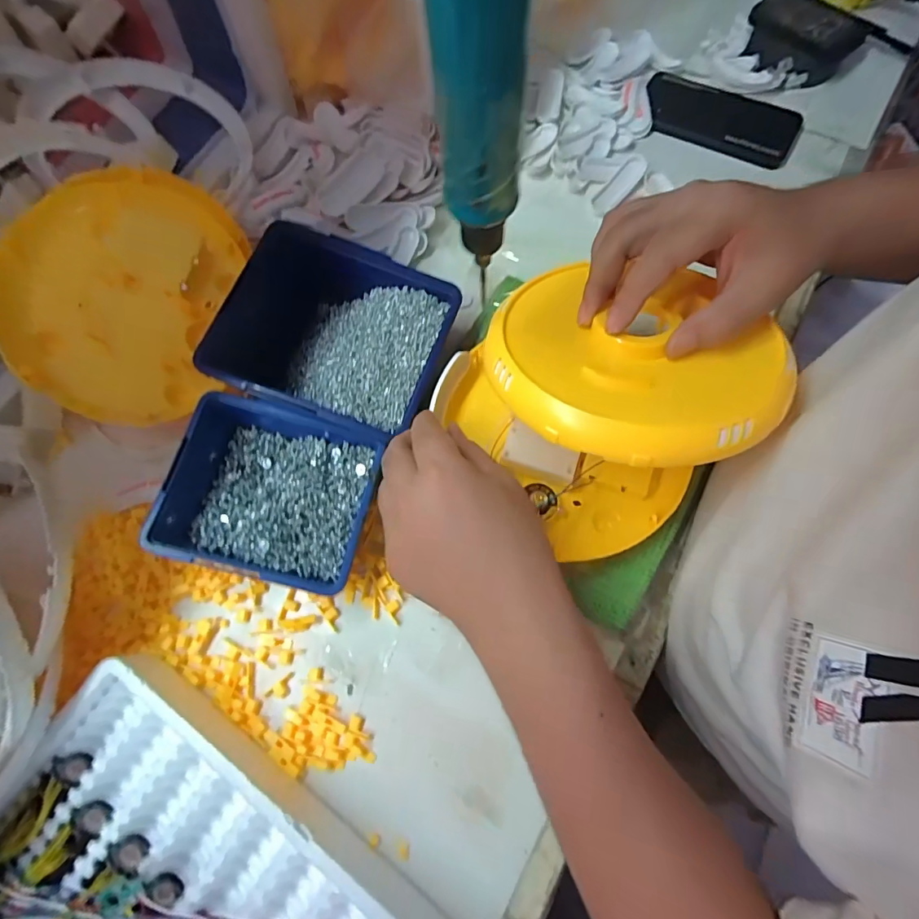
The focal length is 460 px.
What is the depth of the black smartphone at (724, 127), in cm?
47.4
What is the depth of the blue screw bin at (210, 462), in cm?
34.8
